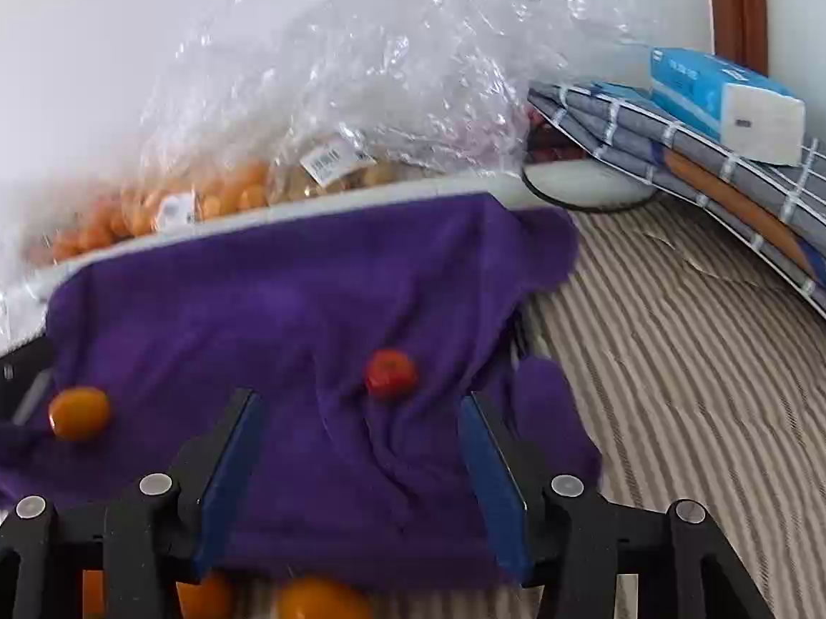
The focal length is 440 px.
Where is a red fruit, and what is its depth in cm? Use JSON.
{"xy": [392, 376], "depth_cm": 19.0}
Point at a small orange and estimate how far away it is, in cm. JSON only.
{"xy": [324, 618], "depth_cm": 11.2}
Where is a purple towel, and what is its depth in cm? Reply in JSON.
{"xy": [360, 492], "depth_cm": 16.5}
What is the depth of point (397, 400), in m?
0.193
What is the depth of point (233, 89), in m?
0.383
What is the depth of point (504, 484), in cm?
7.8
